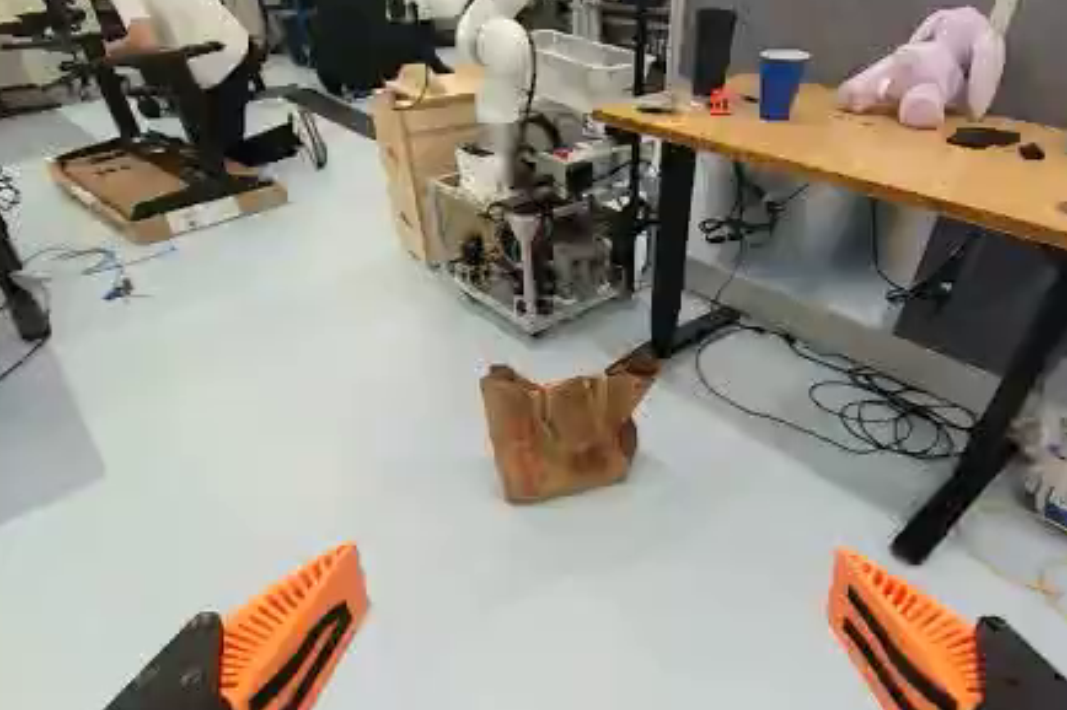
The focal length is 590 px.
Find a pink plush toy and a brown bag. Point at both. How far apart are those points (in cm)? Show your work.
Pink plush toy: at (935, 70), depth ~ 113.7 cm
Brown bag: at (561, 436), depth ~ 124.7 cm
Gap across the image ~ 102.7 cm
Depth gap = 124.7 - 113.7 = 11.0 cm
Total distance = sqrt(gap across the image**2 + depth gap**2) = sqrt(102.7**2 + 11.0**2) = 103.3 cm
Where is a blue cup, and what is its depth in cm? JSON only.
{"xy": [780, 84], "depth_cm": 114.4}
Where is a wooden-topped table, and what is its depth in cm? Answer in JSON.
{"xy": [893, 165], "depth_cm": 97.5}
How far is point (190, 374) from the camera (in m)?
1.702
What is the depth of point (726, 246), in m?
1.897
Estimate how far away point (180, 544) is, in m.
1.234
